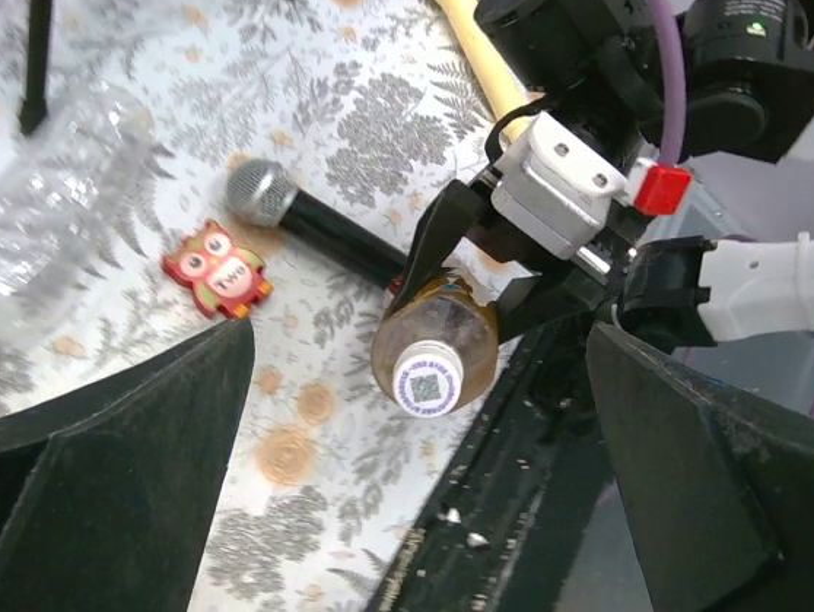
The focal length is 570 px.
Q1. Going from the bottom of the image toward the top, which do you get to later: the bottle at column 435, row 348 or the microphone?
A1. the microphone

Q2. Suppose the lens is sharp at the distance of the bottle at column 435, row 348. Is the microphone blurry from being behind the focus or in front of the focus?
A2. behind the focus

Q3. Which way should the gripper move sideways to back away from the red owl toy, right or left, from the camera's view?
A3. right

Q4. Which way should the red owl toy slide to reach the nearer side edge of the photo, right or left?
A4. left

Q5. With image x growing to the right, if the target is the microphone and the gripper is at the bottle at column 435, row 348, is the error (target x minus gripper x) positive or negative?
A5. negative

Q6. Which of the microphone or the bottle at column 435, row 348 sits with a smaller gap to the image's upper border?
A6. the microphone

